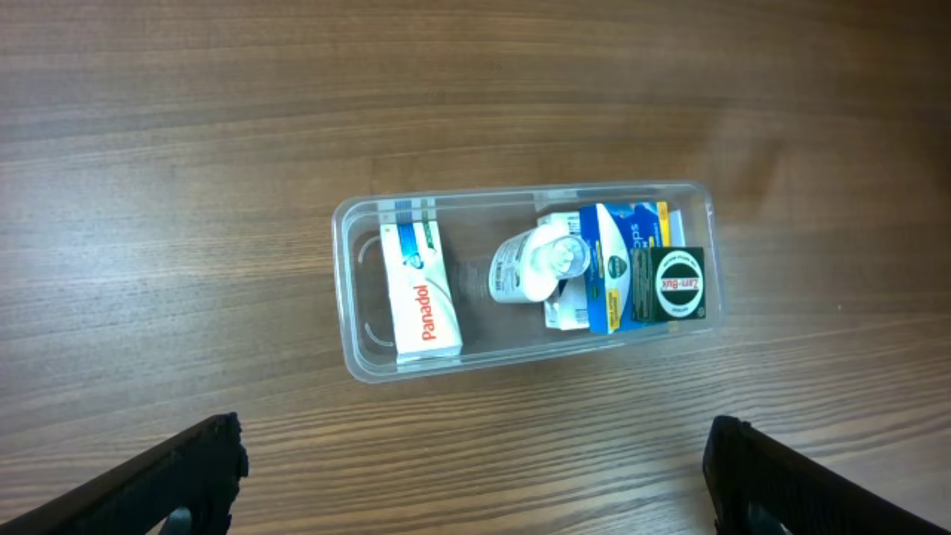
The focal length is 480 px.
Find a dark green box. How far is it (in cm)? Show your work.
Position in the image: (669, 266)
Edge pixels: (667, 247), (670, 320)
Size in the image = √((670 − 667)² + (320 − 247)²) = 73 px
Real size ≈ 6.0 cm
Depth = focal length × real size / size in the image = 480 × 6.0 / 73 = 39.5 cm
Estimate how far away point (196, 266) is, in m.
0.401
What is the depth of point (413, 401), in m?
0.434
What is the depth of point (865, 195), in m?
0.588
